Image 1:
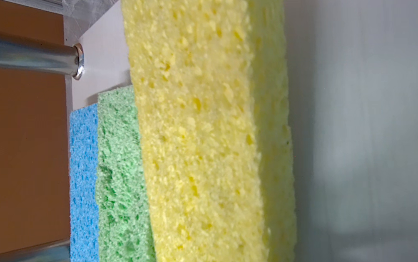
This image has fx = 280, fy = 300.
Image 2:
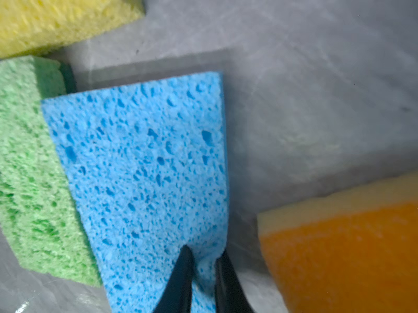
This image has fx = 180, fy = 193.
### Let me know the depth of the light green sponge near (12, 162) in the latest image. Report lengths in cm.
~8.8 cm

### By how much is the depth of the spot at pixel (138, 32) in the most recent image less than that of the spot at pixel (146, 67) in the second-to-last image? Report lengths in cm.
4.5 cm

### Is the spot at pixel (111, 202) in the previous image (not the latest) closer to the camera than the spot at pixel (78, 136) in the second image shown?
no

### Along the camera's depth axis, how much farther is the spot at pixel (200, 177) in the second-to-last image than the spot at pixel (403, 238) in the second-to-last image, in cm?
~3.1 cm

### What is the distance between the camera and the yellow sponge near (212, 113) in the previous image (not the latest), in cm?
~9.1 cm

